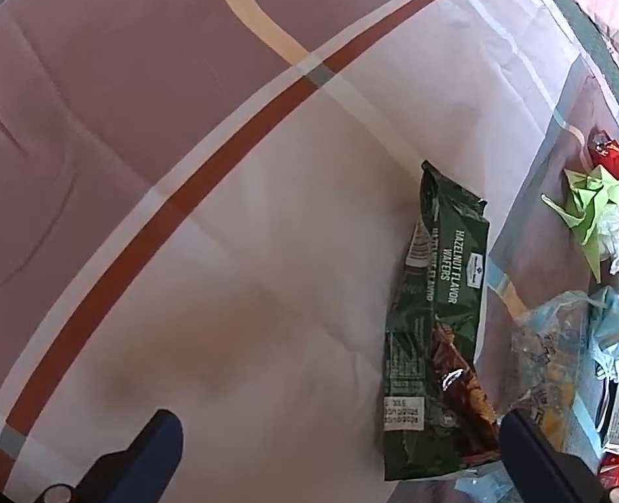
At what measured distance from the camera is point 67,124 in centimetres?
12.2

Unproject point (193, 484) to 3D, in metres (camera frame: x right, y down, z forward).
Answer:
(-0.044, 0.083, 0.124)

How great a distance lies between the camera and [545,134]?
28.2cm

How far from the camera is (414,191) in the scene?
197 millimetres

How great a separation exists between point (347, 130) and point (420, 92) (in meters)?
0.065

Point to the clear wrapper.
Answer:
[549, 353]

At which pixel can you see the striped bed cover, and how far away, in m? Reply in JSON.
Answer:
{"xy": [159, 143], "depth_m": 0.141}

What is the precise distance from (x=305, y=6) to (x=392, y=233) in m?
0.129

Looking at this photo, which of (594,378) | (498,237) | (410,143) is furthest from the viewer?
(594,378)

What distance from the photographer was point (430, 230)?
0.180m

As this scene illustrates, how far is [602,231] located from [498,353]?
164 millimetres

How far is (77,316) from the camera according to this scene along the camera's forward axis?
0.387 ft

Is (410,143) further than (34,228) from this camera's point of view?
Yes

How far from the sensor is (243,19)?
0.165 metres

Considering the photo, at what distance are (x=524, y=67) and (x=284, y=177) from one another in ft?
0.874

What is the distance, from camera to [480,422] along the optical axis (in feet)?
0.461

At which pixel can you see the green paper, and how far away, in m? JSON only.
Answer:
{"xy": [591, 202], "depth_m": 0.245}

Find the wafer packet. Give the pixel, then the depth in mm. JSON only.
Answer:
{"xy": [437, 334], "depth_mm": 162}

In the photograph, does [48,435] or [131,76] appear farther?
[131,76]

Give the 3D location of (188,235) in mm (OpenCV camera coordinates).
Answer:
(-44, -6, 142)

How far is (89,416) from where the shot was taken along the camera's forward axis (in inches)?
4.47
